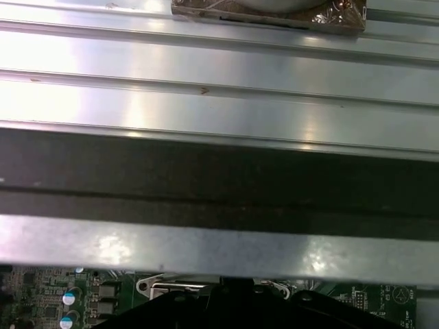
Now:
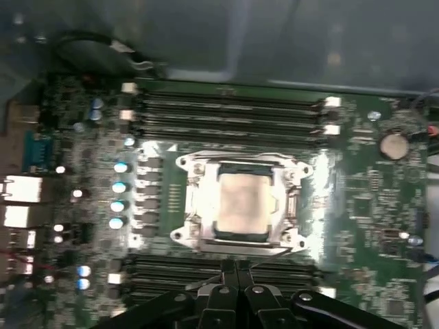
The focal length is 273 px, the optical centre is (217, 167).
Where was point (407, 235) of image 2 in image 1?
out of view
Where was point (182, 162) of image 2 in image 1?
[142, 287]
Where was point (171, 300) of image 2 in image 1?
on the gripper
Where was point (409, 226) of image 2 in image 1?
out of view
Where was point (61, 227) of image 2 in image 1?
out of view
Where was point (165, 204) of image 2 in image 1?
out of view
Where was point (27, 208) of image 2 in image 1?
out of view
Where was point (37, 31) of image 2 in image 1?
out of view
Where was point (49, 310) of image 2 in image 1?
out of view
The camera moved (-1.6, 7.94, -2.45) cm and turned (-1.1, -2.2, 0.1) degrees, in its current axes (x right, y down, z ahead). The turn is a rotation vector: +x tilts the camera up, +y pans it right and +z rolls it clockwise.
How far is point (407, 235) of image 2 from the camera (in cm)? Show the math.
In image 1: out of view, so can't triangulate
Depth by eye ≈ 19.6 cm
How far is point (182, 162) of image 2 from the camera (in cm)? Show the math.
In image 1: (142, 287)
Lens distortion: small
Corrected for the turn = (142, 287) rotated by (1.1, 2.2, -0.1) degrees = (154, 280)
Disparity in y = 280 − 162 = 118 px
Pixels from centre = 280 − 167 = 113 px
Depth = (focal length × move down − pixels from centre × move ahead) / disparity = (273 × 7.94 − 113 × (-2.45)) / 118 = (2167.62 − (-276.85)) / 118 = 2444.47 / 118 = 20.7 cm
